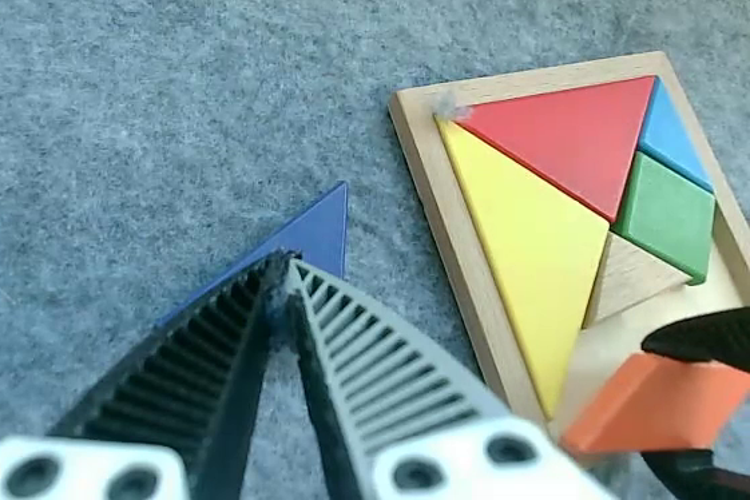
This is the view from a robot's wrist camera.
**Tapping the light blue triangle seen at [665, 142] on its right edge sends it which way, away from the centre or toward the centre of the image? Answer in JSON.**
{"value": "toward the centre"}

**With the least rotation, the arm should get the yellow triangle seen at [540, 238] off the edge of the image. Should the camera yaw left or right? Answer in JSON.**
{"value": "left"}

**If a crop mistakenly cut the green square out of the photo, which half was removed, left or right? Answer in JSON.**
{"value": "right"}

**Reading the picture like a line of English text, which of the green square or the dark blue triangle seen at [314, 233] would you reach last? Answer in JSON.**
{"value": "the green square"}

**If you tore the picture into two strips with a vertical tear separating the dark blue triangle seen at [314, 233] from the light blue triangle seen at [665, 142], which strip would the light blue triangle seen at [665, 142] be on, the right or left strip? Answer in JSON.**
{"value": "right"}

